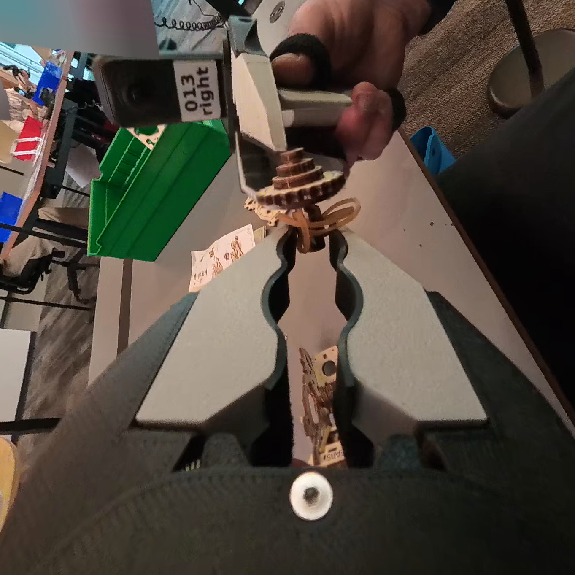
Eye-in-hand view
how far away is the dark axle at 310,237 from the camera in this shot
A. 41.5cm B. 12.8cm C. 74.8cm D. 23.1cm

B.

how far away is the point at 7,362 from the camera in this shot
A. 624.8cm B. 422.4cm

B.

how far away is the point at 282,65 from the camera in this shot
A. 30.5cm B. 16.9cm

B.

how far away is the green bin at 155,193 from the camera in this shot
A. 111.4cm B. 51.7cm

B.

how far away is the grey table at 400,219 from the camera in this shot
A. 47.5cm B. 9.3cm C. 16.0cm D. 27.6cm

D.

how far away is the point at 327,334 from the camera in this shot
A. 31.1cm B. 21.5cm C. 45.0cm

A.

